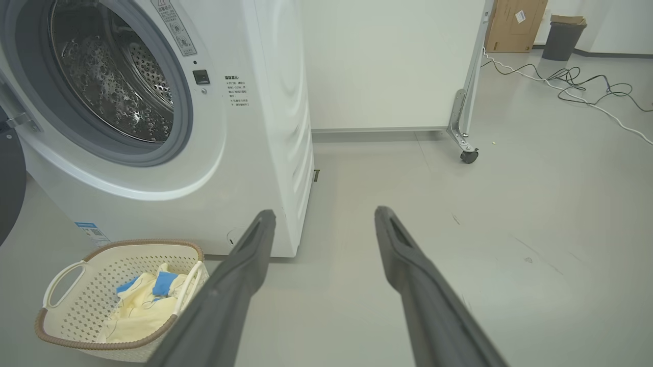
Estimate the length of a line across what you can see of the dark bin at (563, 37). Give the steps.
Real size ≈ 23.5 cm
Edges: (549, 34), (577, 41)
Size in pixels = √((577 - 549)² + (41 - 34)²) = 29 px
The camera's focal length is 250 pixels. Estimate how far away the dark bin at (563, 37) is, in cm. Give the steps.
Depth = focal length × real size / size in pixels = 250 × 23.5 / 29 = 202.6 cm
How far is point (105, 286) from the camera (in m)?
0.573
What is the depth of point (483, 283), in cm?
58.7
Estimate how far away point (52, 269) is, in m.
0.692
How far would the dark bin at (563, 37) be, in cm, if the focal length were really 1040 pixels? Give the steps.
Depth = focal length × real size / size in pixels = 1040 × 23.5 / 29 = 842.8 cm
